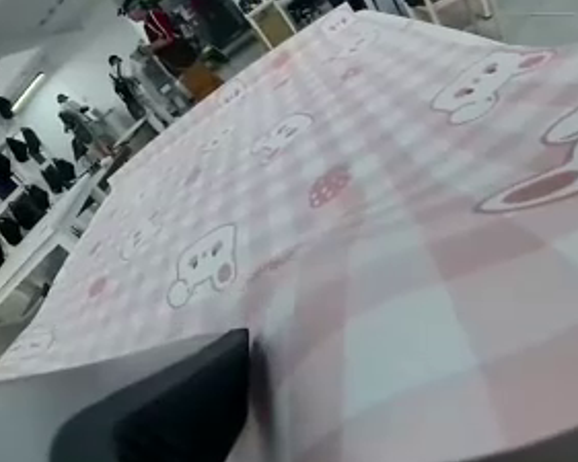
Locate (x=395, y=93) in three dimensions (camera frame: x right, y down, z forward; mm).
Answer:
(102, -126, 266)

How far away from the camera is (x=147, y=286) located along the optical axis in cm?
30.2

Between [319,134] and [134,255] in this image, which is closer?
[319,134]

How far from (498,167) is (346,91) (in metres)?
0.216

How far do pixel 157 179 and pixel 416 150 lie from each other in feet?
1.549

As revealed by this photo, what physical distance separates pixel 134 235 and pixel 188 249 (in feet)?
0.533

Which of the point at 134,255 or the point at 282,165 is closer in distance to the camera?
the point at 282,165

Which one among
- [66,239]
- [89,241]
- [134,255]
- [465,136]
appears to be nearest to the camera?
[465,136]

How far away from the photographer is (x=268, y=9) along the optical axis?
13.629 ft

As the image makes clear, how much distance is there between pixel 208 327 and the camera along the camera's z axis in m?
0.214

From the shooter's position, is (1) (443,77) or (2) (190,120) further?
(2) (190,120)

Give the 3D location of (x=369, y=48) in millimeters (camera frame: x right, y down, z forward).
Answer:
(114, -245, 373)

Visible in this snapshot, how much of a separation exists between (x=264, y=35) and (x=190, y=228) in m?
5.167

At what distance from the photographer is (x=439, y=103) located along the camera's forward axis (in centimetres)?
22.1

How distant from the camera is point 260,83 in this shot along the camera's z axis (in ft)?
1.839

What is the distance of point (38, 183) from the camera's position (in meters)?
2.211

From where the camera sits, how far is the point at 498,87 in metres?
0.192

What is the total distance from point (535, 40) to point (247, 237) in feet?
6.483

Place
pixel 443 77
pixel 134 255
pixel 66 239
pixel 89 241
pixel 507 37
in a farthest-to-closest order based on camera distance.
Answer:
pixel 507 37
pixel 66 239
pixel 89 241
pixel 134 255
pixel 443 77

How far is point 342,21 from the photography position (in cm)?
50.9

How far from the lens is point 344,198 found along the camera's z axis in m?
0.221

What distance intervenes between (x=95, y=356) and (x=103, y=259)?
0.659ft

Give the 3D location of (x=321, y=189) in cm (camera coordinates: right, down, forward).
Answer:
(2.6, -3.2, 24.3)
